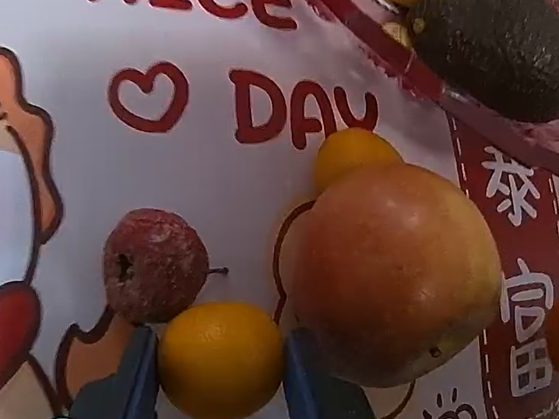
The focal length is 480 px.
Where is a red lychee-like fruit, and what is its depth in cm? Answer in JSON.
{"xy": [155, 264], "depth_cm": 12.8}
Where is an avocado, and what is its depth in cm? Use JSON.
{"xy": [500, 53], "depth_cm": 15.1}
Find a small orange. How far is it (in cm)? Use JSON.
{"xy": [220, 361], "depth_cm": 10.7}
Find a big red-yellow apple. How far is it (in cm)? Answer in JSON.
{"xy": [395, 272], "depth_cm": 11.6}
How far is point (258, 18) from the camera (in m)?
0.193
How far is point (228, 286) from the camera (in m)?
0.162
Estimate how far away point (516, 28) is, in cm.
14.6
